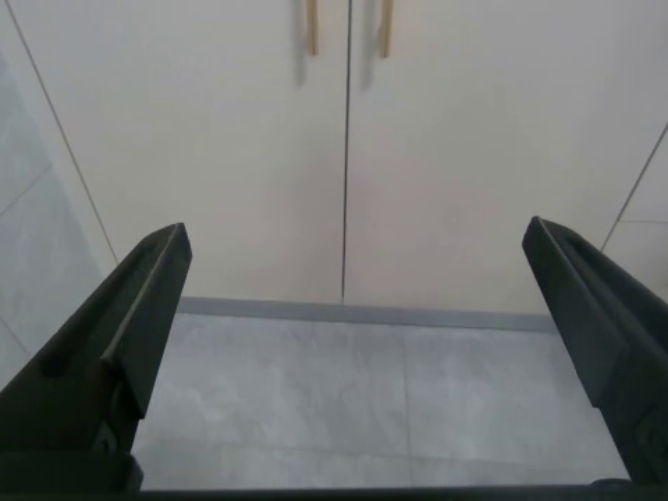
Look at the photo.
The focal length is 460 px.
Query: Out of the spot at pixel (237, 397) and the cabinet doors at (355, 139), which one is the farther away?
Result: spot at pixel (237, 397)
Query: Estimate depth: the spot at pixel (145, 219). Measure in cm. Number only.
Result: 72.2
